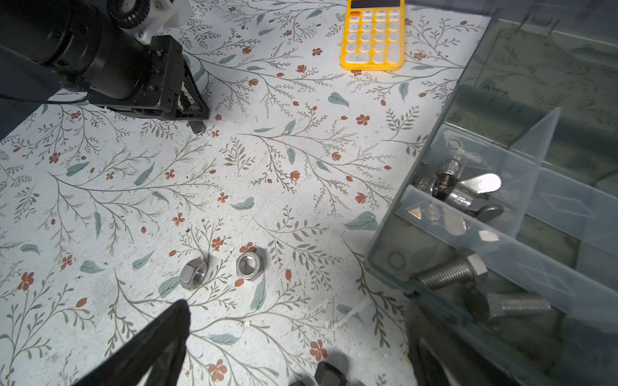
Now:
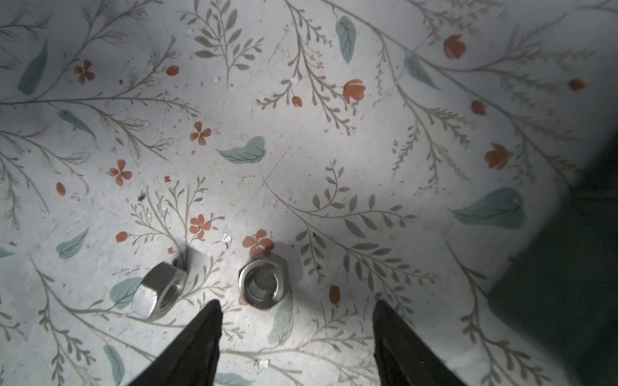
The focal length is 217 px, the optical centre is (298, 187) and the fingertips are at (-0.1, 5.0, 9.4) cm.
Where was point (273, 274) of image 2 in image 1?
[254, 260]
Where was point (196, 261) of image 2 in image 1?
[213, 262]
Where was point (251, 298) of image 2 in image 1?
[242, 273]
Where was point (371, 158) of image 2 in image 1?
[304, 203]
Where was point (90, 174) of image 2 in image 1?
[162, 221]
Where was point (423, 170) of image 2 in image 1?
[328, 206]
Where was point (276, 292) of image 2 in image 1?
[256, 271]
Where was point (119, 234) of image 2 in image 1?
[171, 252]
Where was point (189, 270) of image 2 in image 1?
[208, 268]
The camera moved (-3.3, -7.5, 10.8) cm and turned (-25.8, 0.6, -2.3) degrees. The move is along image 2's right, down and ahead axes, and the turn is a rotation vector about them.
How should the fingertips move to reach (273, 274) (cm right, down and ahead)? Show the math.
In image 1: (254, 260)
Lens distortion: small
Corrected for the turn = (254, 260) rotated by (25.8, -0.6, 2.3) degrees = (253, 158)
Disparity in y = 158 - 274 = -116 px
Pixels from centre = 158 - 187 = -29 px
Depth = (focal length * move down - pixels from centre * move ahead) / disparity = (217 * (-7.5) - (-29) * 10.8) / (-116) = (-1627.5 - (-313.2)) / (-116) = -1314.3 / (-116) = 11.3 cm
Right of the camera ≈ -1.3 cm
Down from the camera ≈ 4.3 cm
From the fingertips = (right, down, depth) - fingertips = (-1.3, 4.3, 11.3) - (-0.1, 5.0, 9.4) = (-1.2, -0.7, 1.9) cm
Is that point where the fingertips would close? no
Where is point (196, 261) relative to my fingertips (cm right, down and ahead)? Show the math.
In image 1: (213, 262)
Lens distortion: small
Corrected for the turn = (213, 262) rotated by (25.8, -0.6, 2.3) degrees = (213, 158)
Disparity in y = 158 - 261 = -103 px
Pixels from centre = 158 - 187 = -29 px
Depth = (focal length * move down - pixels from centre * move ahead) / disparity = (217 * (-7.5) - (-29) * 10.8) / (-103) = (-1627.5 - (-313.2)) / (-103) = -1314.3 / (-103) = 12.8 cm
Right of the camera ≈ -5.9 cm
Down from the camera ≈ 4.0 cm
From the fingertips = (right, down, depth) - fingertips = (-5.9, 4.0, 12.8) - (-0.1, 5.0, 9.4) = (-5.8, -1.0, 3.4) cm
Is that point where the fingertips would close? no
